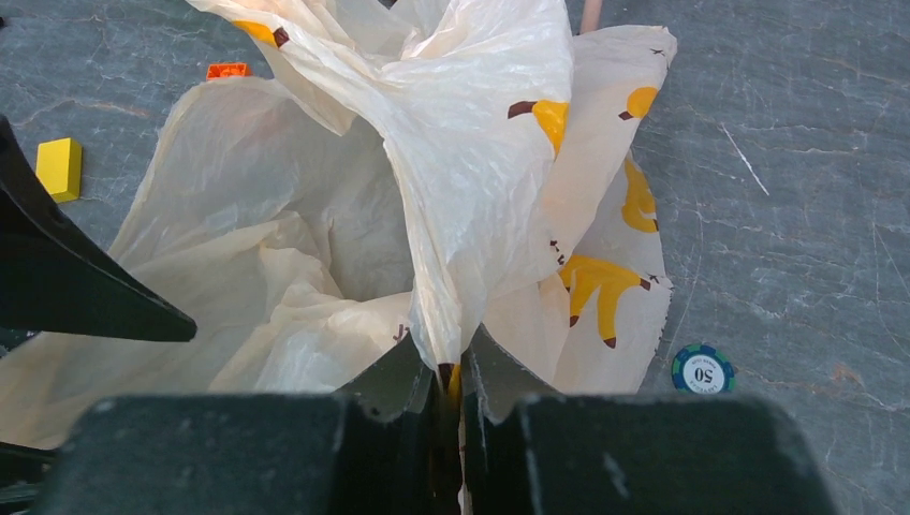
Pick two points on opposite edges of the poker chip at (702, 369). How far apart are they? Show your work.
Actual size ≈ 4.0 cm
Endpoints: (672, 369), (733, 369)
Apparent size = 733 - 672 = 61 px
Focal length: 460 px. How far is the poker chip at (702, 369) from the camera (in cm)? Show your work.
Distance = focal length * actual size / apparent size = 460 * 4.0 / 61 = 30.2 cm
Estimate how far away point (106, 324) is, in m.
0.208
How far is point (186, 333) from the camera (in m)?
0.227
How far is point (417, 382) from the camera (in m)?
0.084
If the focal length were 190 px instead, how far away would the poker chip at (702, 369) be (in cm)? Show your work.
Distance = focal length * actual size / apparent size = 190 * 4.0 / 61 = 12.5 cm
